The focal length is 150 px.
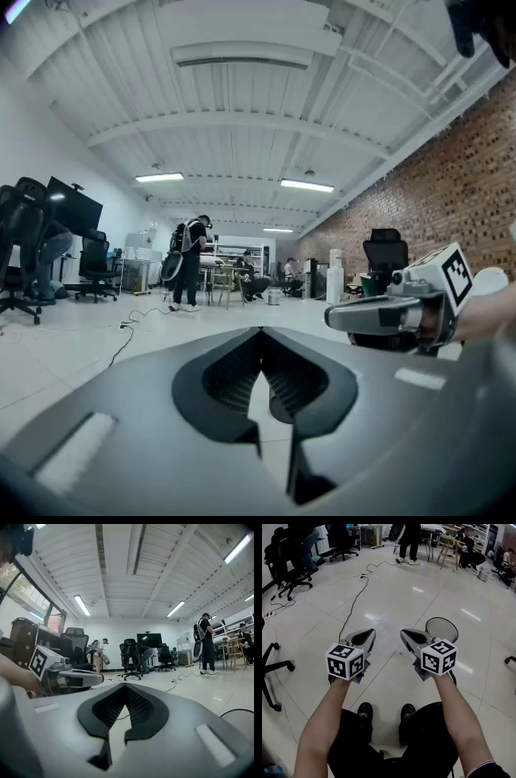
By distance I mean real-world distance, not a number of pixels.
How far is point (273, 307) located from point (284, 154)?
3.005 metres

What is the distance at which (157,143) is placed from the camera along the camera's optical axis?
7.342ft

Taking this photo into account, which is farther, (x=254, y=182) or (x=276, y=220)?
(x=276, y=220)

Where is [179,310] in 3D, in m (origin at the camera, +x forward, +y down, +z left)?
(2.060, 0.783, 1.156)

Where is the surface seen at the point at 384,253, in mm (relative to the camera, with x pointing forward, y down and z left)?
(1299, -45, -1306)

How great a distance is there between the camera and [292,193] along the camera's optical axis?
13.038 feet

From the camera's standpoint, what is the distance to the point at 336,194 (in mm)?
3703

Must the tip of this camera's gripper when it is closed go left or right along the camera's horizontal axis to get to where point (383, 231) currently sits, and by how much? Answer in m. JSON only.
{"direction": "right", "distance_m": 1.370}

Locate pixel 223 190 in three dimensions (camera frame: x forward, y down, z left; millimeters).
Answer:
(4044, -1923, 990)

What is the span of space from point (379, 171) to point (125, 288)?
6258 millimetres

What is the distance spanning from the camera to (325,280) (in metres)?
3.858

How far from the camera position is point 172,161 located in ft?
9.206

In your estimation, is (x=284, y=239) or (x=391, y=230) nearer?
(x=391, y=230)

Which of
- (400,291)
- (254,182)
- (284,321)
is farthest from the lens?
(254,182)

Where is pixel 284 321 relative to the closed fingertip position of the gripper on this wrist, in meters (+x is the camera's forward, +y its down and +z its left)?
(1.809, 0.786, -0.326)

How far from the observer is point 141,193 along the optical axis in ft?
12.293

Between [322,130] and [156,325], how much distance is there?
338.9cm

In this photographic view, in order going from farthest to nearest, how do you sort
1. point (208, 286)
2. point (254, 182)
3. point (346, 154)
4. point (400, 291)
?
point (208, 286)
point (254, 182)
point (346, 154)
point (400, 291)

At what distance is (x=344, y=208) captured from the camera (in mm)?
3455

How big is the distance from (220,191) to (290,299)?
3.598 meters

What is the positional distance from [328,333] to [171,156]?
4.107m

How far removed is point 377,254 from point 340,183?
272.5cm

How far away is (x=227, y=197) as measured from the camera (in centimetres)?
445.9

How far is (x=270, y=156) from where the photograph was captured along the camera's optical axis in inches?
105.66

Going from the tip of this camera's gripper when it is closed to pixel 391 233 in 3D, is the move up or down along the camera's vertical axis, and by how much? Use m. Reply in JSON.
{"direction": "up", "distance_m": 0.320}

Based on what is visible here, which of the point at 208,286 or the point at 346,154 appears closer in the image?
the point at 346,154

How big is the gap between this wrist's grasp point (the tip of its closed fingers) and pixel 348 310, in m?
0.087
